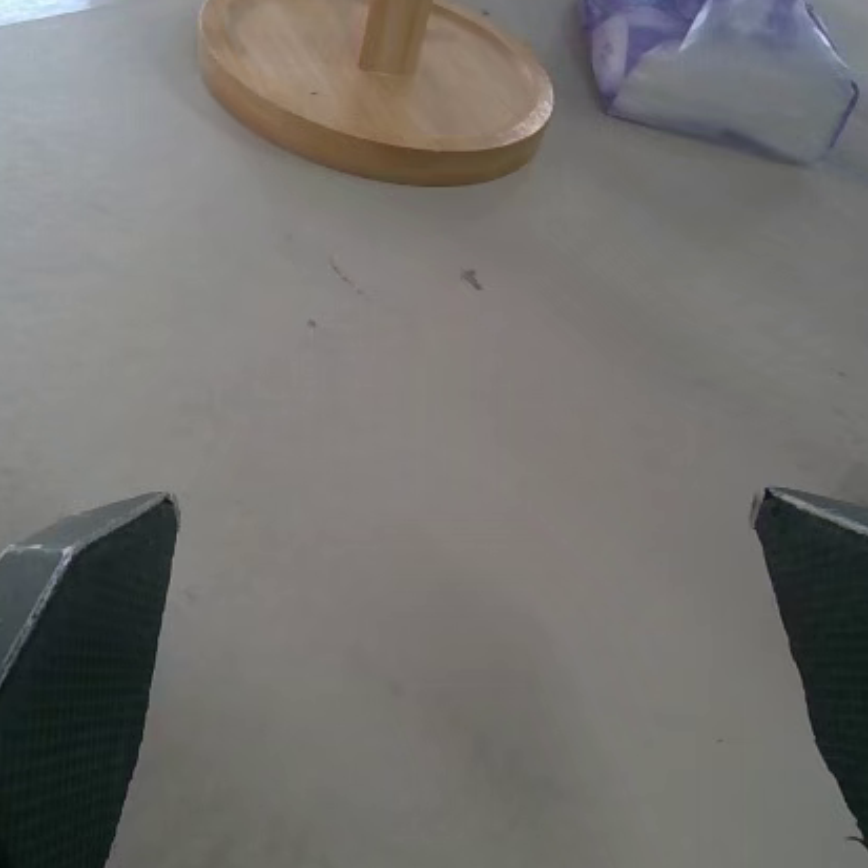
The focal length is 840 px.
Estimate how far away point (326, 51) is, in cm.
27.0
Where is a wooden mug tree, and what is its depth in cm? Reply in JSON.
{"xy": [381, 83], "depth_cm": 26.3}
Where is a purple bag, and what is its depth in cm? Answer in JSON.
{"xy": [703, 47], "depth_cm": 29.0}
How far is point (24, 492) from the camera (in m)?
0.14
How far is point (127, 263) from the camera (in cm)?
18.6
